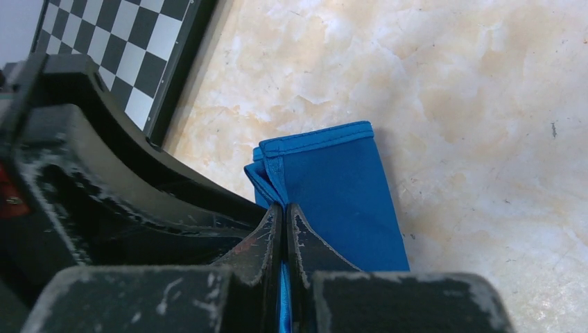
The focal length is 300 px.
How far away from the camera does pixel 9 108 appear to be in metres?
0.072

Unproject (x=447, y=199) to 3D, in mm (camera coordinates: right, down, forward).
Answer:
(83, 17, 162)

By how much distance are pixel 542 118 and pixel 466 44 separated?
54 mm

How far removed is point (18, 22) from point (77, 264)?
0.567 meters

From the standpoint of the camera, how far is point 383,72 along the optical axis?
0.184 metres

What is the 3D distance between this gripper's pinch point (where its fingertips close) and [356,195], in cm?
3.8

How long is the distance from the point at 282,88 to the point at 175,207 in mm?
140

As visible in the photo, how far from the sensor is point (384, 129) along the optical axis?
7.16 inches

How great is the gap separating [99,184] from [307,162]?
0.094 m

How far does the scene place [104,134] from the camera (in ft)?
0.357

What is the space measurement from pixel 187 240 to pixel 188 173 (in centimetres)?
4.1

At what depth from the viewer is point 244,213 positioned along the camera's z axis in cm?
15.8

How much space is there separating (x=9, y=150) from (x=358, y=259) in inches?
5.57

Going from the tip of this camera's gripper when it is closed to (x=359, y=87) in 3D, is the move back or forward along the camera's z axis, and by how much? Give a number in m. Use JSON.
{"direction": "forward", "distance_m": 0.043}

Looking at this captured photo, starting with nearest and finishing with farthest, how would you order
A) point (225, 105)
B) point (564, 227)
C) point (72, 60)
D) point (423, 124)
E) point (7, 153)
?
point (7, 153)
point (72, 60)
point (564, 227)
point (423, 124)
point (225, 105)

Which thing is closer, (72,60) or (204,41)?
(72,60)

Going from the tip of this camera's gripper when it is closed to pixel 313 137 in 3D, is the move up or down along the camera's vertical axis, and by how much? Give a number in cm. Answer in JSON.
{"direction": "up", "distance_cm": 3.6}

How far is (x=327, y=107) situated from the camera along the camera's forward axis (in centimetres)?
20.2

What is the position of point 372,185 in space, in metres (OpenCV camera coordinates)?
(0.042, 0.009, 0.161)

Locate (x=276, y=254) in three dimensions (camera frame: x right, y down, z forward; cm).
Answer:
(-0.5, 2.6, 9.0)

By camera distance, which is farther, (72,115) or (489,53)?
(489,53)

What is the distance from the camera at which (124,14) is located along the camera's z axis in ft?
0.980

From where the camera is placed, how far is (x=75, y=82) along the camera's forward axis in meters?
0.096

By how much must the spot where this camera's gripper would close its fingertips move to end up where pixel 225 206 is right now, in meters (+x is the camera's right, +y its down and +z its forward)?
(-0.031, -0.001, 0.003)

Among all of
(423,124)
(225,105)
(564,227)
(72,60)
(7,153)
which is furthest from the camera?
(225,105)

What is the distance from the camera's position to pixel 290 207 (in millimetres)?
136
